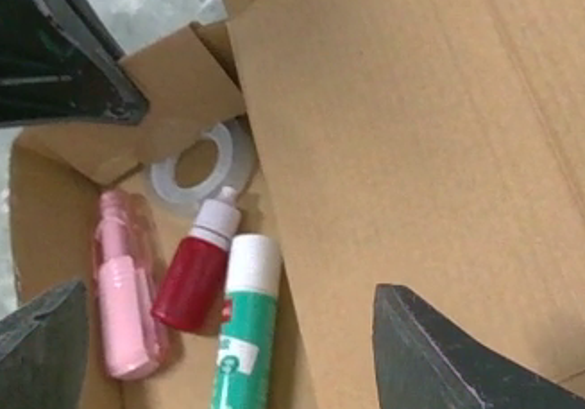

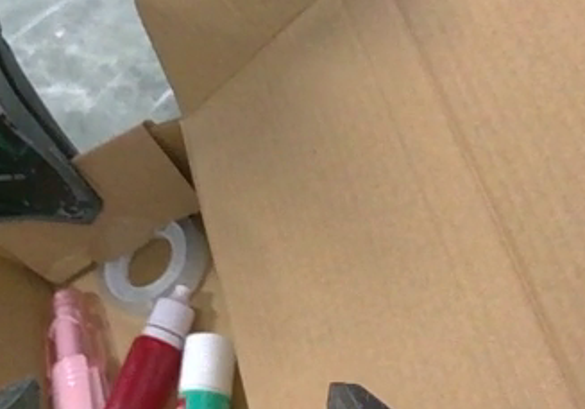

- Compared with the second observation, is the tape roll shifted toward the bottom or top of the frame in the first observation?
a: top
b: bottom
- a
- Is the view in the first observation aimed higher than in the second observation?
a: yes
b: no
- b
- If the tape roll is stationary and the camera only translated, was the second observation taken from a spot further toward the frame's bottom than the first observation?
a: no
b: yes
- a
